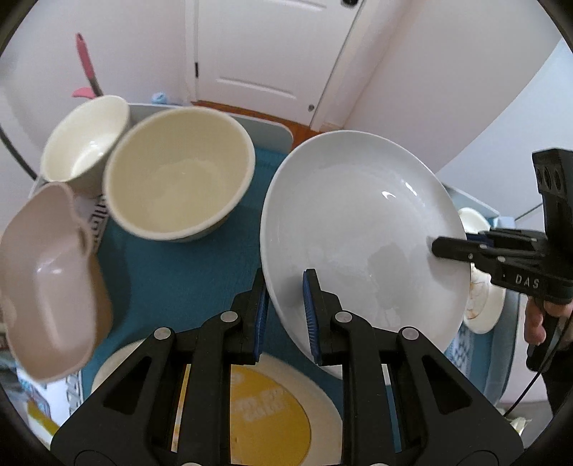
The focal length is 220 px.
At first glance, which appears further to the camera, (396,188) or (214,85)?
(214,85)

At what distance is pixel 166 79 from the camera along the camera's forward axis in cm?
72.1

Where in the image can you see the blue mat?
(179,279)

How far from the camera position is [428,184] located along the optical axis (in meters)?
0.152

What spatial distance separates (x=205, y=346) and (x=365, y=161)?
0.156m

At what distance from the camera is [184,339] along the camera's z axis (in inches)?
2.55

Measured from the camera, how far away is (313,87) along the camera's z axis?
85.7 centimetres

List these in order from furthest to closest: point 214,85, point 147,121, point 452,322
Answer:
point 214,85 > point 147,121 > point 452,322

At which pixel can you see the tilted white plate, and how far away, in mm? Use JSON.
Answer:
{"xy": [358, 229], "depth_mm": 141}

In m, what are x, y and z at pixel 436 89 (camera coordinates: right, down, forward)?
(0.400, -0.371, 0.385)

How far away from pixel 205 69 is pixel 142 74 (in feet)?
1.185

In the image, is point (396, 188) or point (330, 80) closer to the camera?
point (396, 188)

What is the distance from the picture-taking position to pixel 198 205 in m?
0.179

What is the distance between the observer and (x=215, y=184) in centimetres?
18.5

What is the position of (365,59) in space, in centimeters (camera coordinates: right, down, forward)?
(34.6, -73.1, 68.2)

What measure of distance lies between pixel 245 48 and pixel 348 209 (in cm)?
100.4

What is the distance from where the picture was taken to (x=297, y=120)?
104.2 centimetres

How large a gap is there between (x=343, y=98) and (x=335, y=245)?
1.007 meters

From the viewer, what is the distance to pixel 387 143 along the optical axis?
5.97 inches
